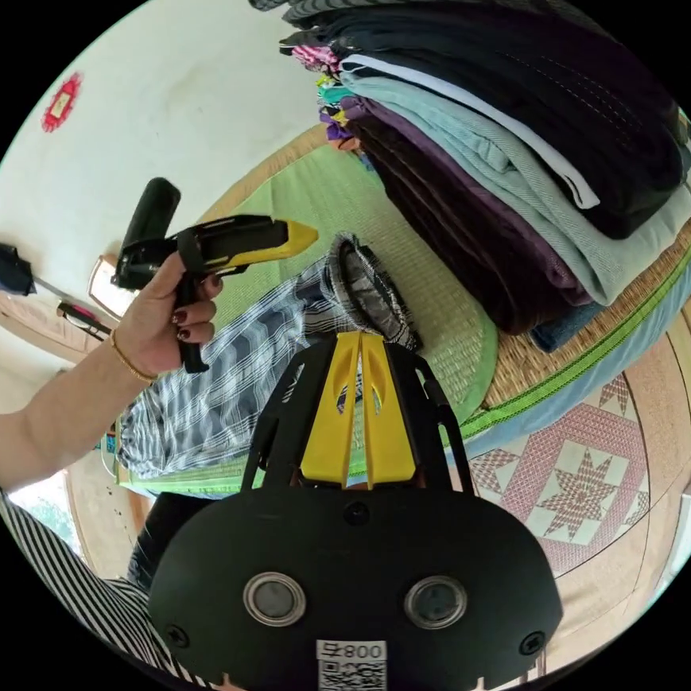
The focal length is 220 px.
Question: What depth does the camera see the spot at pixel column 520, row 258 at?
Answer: It's roughly 0.121 meters from the lens.

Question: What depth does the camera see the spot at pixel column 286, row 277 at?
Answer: It's roughly 0.338 meters from the lens.

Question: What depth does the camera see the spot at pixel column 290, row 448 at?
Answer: It's roughly 0.066 meters from the lens.

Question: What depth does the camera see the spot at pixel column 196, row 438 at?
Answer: It's roughly 0.331 meters from the lens.

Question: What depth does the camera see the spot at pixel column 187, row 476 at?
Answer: It's roughly 0.328 meters from the lens.

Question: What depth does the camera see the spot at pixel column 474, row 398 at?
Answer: It's roughly 0.172 meters from the lens.

